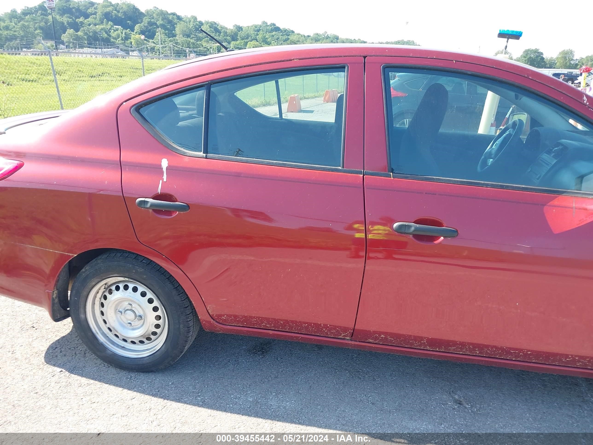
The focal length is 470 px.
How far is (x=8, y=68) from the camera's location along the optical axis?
1919 centimetres

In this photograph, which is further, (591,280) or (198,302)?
(198,302)

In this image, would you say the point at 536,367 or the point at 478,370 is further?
the point at 478,370

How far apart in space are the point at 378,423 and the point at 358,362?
0.52 meters

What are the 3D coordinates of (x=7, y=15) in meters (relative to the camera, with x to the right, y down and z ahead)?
(-22.20, -15.88, 35.84)

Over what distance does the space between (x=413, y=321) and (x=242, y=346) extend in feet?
3.88

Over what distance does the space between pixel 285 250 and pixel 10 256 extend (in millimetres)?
1566

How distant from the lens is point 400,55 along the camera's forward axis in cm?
228

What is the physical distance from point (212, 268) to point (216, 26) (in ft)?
24.9

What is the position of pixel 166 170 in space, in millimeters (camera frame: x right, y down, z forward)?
(-648, -259, 2336)

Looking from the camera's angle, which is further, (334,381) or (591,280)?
(334,381)

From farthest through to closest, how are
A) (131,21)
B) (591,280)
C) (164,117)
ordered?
1. (131,21)
2. (164,117)
3. (591,280)

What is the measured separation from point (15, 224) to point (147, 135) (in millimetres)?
879

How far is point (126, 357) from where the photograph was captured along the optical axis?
2.69 m

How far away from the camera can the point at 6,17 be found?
3534 centimetres

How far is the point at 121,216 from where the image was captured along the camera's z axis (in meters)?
2.37

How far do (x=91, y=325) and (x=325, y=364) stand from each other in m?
1.37

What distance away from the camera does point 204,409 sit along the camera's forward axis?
240 centimetres

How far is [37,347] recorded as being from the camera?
115 inches

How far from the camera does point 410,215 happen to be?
2.12 metres

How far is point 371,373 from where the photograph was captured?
8.92 feet

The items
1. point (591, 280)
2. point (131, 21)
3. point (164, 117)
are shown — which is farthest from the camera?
point (131, 21)

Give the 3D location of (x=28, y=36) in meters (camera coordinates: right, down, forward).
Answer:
(-17.65, -12.23, 30.83)
